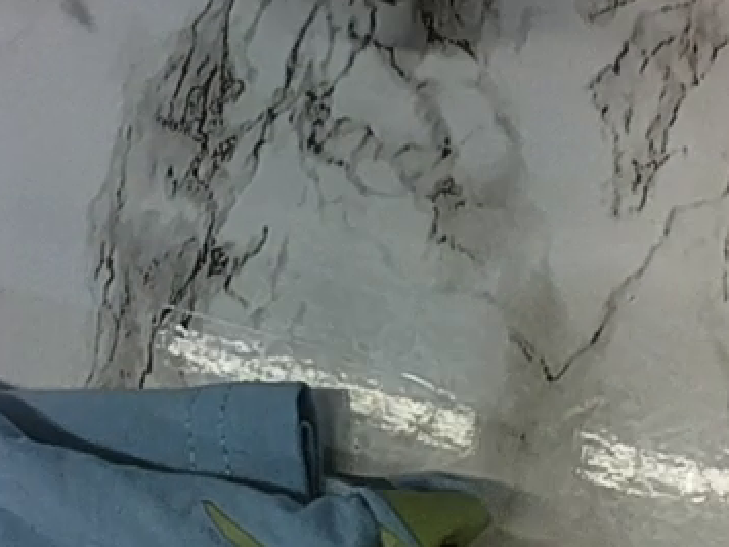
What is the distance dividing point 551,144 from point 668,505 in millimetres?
68

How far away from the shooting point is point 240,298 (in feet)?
0.429

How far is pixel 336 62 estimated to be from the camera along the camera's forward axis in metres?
0.137

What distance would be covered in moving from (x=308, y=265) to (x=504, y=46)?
57 millimetres

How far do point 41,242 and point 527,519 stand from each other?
116mm

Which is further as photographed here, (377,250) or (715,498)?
(377,250)

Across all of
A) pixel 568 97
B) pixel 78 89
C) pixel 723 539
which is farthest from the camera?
pixel 78 89

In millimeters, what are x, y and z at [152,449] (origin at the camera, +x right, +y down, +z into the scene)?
(-39, 33, 122)

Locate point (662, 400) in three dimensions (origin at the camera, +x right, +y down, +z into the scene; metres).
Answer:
(0.051, 0.022, 0.110)

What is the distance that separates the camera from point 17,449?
124 millimetres

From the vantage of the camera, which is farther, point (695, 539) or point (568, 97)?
point (568, 97)

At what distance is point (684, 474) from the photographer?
10.6cm

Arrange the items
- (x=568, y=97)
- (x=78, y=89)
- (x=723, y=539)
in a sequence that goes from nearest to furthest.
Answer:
(x=723, y=539) → (x=568, y=97) → (x=78, y=89)

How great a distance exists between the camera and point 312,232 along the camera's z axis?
13.0 cm

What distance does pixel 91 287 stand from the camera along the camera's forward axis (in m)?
0.139

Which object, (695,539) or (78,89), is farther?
(78,89)

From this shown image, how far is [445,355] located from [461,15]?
68 millimetres

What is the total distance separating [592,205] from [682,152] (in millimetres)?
21

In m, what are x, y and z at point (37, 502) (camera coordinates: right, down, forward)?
(-0.064, 0.046, 0.121)

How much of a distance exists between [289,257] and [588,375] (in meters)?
0.059

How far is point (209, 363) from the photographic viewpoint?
0.129 meters

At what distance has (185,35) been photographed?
147 mm

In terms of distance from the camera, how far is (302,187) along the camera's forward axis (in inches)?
5.21
